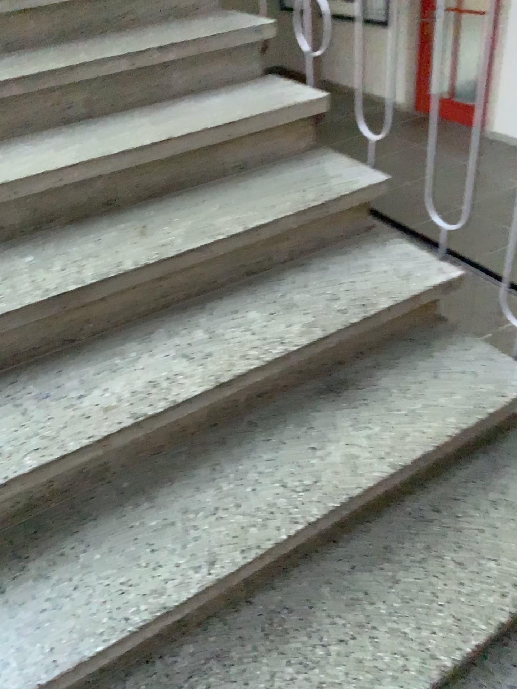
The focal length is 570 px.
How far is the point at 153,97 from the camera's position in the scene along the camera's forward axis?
176 cm

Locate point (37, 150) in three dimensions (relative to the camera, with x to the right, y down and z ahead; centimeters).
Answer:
(-60, -51, 155)

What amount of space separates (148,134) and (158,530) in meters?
1.02

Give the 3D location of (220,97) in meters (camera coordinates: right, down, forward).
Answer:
(-0.11, -0.75, 1.79)

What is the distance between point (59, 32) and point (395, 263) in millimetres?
1308

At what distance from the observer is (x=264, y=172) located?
171 cm

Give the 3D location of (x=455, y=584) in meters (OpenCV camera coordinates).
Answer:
(0.40, 0.50, 1.15)

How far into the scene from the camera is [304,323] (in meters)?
1.38

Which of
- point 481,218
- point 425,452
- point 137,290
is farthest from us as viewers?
point 481,218

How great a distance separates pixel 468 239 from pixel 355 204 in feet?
9.98

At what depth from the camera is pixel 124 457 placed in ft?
4.14

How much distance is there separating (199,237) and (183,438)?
493 millimetres

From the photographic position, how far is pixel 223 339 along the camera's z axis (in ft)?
4.42

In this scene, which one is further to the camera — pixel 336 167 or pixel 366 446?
pixel 336 167

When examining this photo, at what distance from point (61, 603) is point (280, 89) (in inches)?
61.2

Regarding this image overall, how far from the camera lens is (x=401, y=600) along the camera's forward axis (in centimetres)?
114

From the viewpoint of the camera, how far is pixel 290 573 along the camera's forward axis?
1.21 m

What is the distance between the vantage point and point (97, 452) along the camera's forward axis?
1182 millimetres

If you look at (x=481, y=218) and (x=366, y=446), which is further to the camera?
(x=481, y=218)

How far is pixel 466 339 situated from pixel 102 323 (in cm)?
93

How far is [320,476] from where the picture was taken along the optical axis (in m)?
1.21

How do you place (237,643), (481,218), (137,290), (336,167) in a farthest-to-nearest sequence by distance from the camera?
(481,218) > (336,167) > (137,290) > (237,643)

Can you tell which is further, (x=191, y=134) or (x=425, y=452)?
(x=191, y=134)
